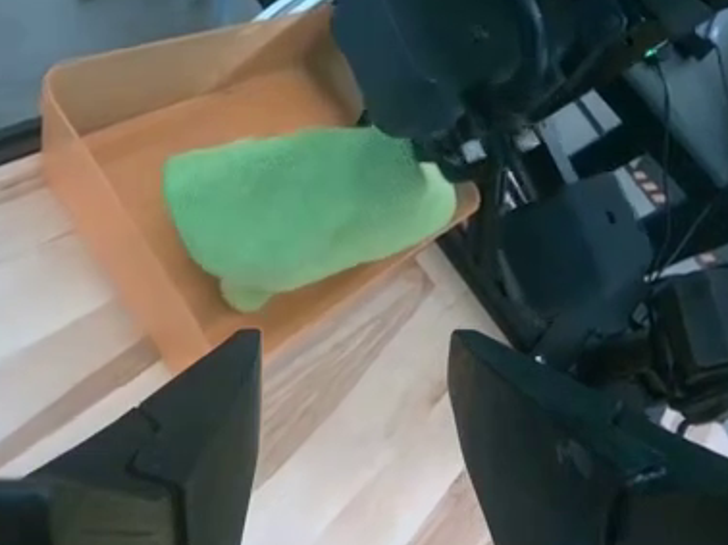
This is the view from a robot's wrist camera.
1. Measure the sideways offset of the green towel located at (297, 205) from the jaws. [cm] Roughly is fine. Answer in a sentence.
The TCP must translate sideways to align with the green towel located at (297, 205), by 1 centimetre to the left.
2. gripper has to go right for the orange tray located at (249, 79)? Reply YES or NO.
NO
3. how far forward along the approach axis is the orange tray located at (249, 79) relative to the finger tips
[cm] Roughly is fine. Answer in a sentence.
The axial distance from the jaws to the orange tray located at (249, 79) is 40 centimetres.
